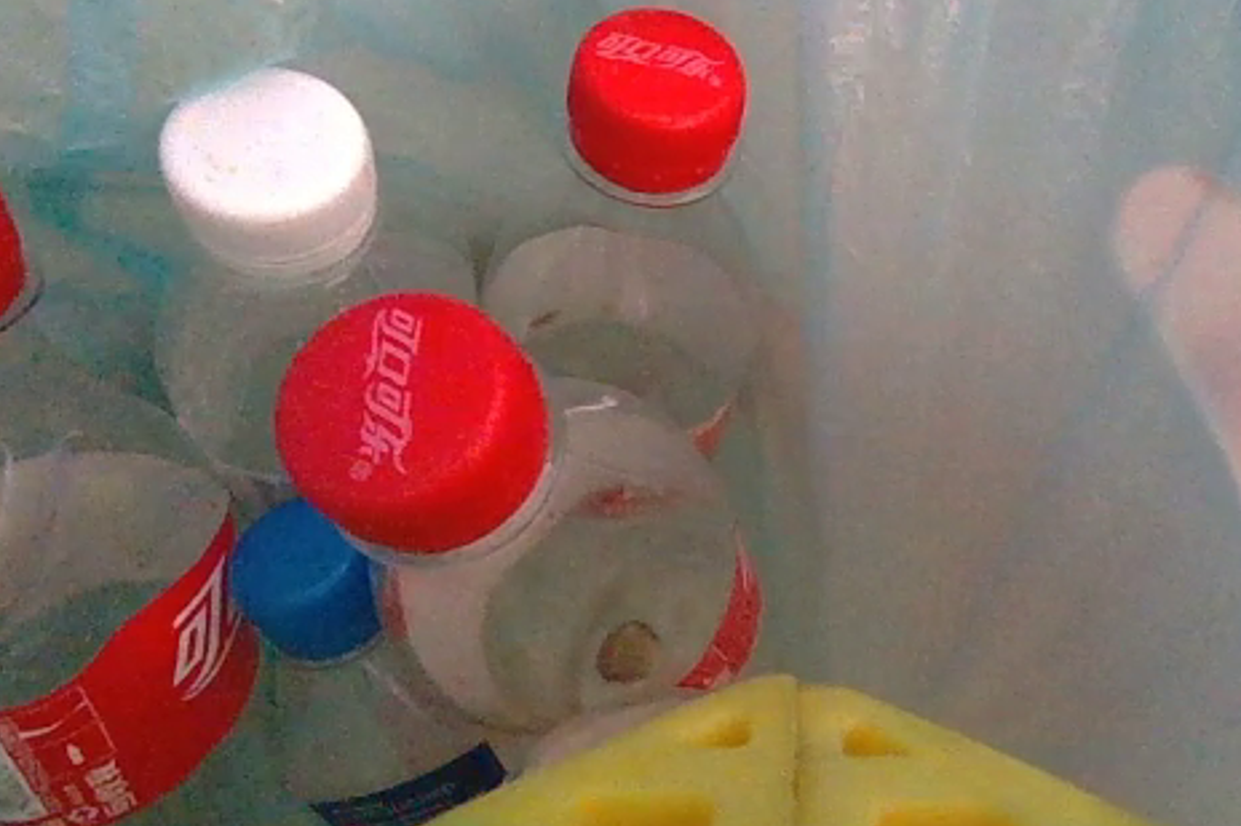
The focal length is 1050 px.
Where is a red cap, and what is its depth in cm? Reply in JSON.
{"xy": [413, 410], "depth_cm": 11.9}
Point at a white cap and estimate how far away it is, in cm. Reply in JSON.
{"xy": [263, 156], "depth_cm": 16.5}
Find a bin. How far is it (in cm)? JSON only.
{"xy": [1180, 458], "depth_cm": 18.4}
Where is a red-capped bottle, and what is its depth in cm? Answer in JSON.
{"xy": [627, 282], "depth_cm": 20.3}
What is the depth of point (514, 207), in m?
0.222
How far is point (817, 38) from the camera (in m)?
0.200
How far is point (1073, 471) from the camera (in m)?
0.210
